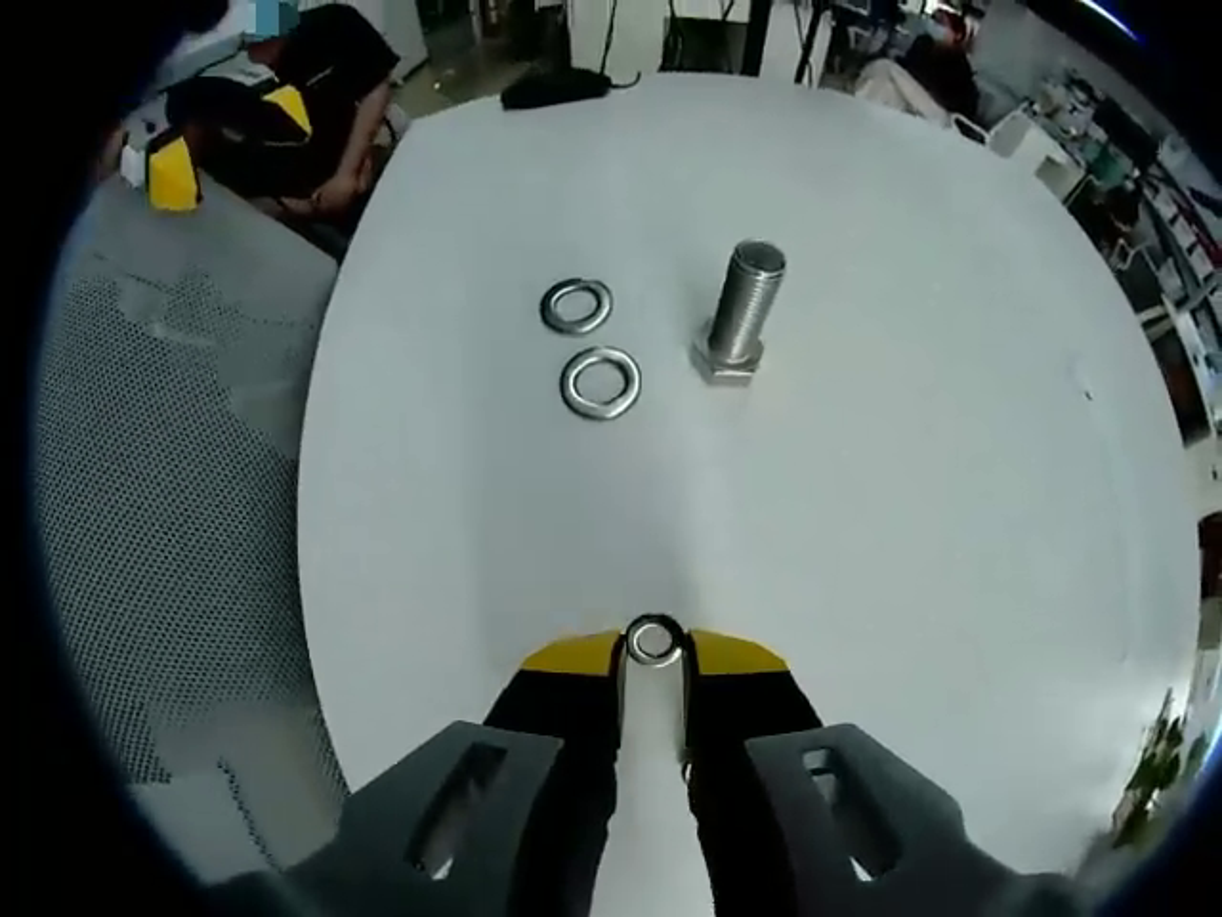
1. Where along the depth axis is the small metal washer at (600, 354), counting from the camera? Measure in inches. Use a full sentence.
The depth of the small metal washer at (600, 354) is 7.2 in.
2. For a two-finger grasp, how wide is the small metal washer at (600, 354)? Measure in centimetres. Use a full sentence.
From the image, the width of the small metal washer at (600, 354) is estimated at 3.6 cm.
